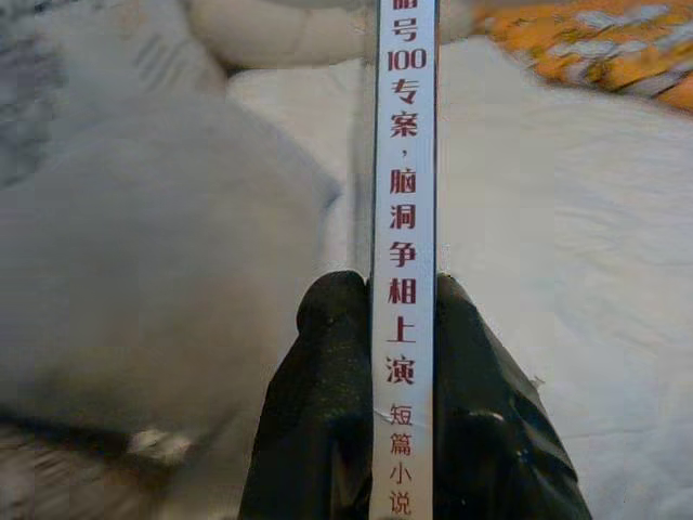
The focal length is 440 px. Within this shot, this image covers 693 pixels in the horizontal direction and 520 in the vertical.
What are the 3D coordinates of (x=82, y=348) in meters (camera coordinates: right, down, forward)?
(-0.126, 0.039, 0.205)

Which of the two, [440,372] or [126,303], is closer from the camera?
[440,372]

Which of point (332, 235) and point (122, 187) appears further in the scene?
point (332, 235)

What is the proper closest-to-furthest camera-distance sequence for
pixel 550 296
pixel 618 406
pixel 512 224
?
pixel 618 406 < pixel 550 296 < pixel 512 224

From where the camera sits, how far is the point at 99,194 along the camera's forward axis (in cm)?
24.6

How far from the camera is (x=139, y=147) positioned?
28.7 cm

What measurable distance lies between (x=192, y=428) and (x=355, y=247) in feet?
0.924

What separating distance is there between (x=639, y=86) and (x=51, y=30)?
0.843 meters

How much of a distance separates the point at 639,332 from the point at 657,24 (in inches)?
44.46

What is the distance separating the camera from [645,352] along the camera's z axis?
0.352m

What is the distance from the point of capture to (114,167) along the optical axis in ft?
0.867

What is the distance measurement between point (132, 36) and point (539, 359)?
25.20 inches

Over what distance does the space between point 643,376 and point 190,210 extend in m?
0.352

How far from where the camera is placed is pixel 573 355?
1.157ft

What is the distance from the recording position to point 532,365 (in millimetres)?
348

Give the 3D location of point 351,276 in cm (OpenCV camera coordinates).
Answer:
(0.0, 0.2, 8.6)

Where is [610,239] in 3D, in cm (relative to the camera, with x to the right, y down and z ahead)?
(27.2, -2.6, 45.9)

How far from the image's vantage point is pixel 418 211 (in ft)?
0.237

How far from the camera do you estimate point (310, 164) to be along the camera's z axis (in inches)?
18.62

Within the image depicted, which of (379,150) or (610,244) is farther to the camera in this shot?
(610,244)

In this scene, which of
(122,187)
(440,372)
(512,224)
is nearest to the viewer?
(440,372)

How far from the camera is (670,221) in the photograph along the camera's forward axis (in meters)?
0.478

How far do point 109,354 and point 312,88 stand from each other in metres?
0.810
